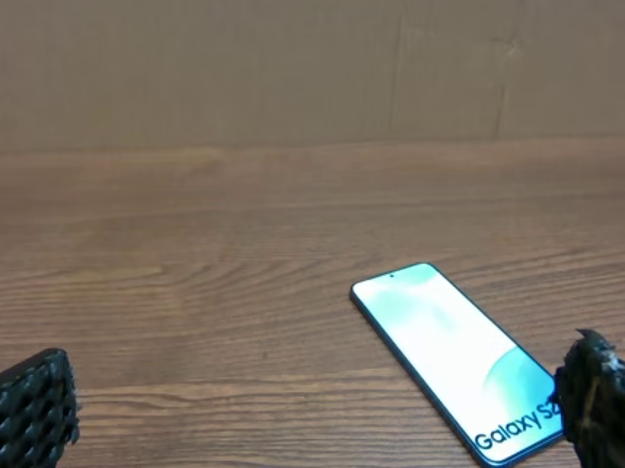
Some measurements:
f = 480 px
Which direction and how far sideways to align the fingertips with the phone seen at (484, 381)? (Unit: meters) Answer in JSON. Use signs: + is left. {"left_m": -0.11}
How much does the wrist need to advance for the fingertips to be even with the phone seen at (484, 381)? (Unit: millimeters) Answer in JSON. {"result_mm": 140}
